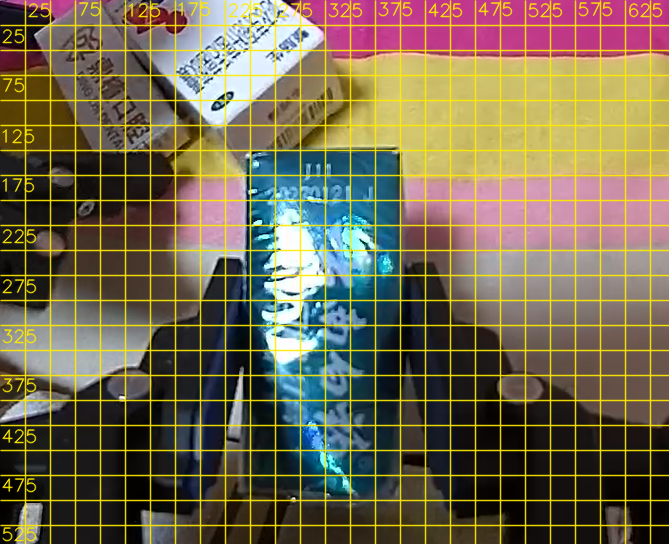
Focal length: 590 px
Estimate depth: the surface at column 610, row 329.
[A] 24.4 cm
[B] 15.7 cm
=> B
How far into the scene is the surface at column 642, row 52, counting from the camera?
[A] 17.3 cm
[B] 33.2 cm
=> A
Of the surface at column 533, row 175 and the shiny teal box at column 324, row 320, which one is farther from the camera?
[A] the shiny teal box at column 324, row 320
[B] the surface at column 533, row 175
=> B
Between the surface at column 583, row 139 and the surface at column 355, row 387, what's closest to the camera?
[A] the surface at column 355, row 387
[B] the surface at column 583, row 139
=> A
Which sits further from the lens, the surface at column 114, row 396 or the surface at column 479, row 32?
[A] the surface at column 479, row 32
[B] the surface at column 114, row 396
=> A
